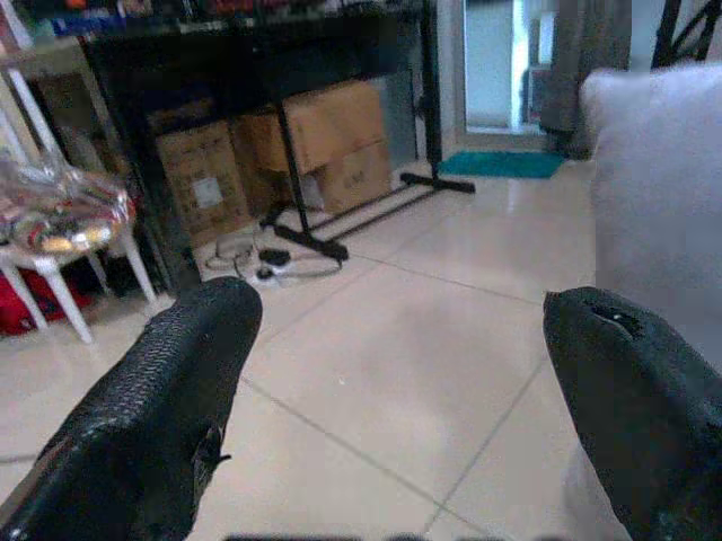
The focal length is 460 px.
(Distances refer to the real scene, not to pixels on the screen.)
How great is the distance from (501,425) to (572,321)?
2.519ft

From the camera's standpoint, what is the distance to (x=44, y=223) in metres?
1.034

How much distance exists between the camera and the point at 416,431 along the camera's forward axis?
31.57 inches

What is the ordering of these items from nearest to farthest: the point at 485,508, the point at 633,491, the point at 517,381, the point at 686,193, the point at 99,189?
the point at 633,491, the point at 686,193, the point at 485,508, the point at 517,381, the point at 99,189

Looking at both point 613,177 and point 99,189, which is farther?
point 99,189

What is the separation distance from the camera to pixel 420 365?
935mm

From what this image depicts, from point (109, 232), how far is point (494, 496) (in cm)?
100.5

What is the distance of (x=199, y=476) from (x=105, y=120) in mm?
1247

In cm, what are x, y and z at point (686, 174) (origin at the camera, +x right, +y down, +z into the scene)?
(18.4, -5.7, 26.5)

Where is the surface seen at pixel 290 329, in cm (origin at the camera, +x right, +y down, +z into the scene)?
(-18.4, 13.7, 109.9)

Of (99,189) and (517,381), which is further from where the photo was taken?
(99,189)

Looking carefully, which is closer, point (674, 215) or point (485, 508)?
point (674, 215)

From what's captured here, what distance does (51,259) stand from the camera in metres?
1.043

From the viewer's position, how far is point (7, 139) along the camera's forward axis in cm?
143.5

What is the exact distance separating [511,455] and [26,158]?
5.409ft

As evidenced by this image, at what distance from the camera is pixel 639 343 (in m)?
0.072

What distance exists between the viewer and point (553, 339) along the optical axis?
102mm

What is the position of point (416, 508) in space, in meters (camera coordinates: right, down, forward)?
(0.072, 0.351, 0.680)

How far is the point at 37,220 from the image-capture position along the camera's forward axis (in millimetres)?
1027

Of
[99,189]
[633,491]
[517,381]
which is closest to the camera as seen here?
[633,491]

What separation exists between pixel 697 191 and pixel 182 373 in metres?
0.295

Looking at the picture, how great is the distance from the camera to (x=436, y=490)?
70.2 cm

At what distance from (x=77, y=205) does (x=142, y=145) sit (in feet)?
0.678
